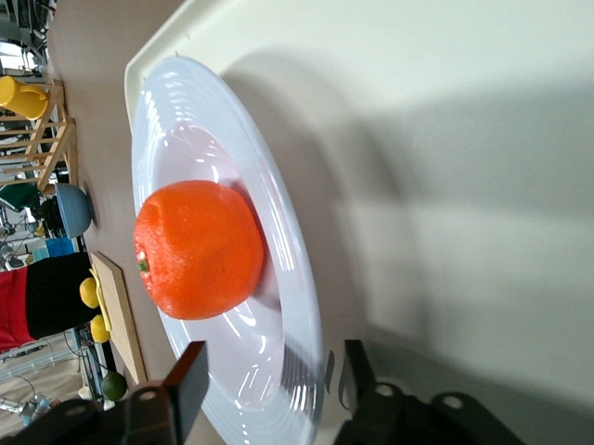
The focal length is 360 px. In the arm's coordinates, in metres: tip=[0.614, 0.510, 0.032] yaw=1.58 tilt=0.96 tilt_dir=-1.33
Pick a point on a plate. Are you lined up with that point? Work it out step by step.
Plate: pixel (263, 366)
Spot straight below the gripper: (319, 334)
Gap right in the image ≈ -0.037 m
Gap up in the image ≈ -0.038 m
Image right, in the arm's axes = (cos(yaw), sin(yaw)) = (cos(1.58), sin(1.58)) = (-0.009, 1.000)
Image up, in the arm's axes = (-sin(yaw), cos(yaw)) = (-1.000, -0.009)
Move = gap right × image right + gap up × image up = -0.037 × (-0.009, 1.000) + (-0.038) × (-1.000, -0.009) = (0.038, -0.037) m
New position = tip + move = (0.614, 0.510) + (0.038, -0.037) = (0.652, 0.473) m
Distance to move = √(0.038² + (-0.037)²) = 0.053 m
Lined up (within 0.02 m)? 0.053 ≥ 0.02, so no
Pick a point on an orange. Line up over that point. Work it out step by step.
Orange: pixel (199, 246)
Spot straight below the gripper: (319, 334)
Gap right in the image ≈ -0.040 m
Gap up in the image ≈ 0.044 m
Image right, in the arm's axes = (cos(yaw), sin(yaw)) = (cos(1.58), sin(1.58)) = (-0.009, 1.000)
Image up, in the arm's axes = (-sin(yaw), cos(yaw)) = (-1.000, -0.009)
Move = gap right × image right + gap up × image up = -0.040 × (-0.009, 1.000) + 0.044 × (-1.000, -0.009) = (-0.044, -0.040) m
New position = tip + move = (0.614, 0.510) + (-0.044, -0.040) = (0.570, 0.470) m
Distance to move = √((-0.044)² + (-0.040)²) = 0.059 m
Lined up to begin with (within 0.02 m)? 0.059 ≥ 0.02, so no
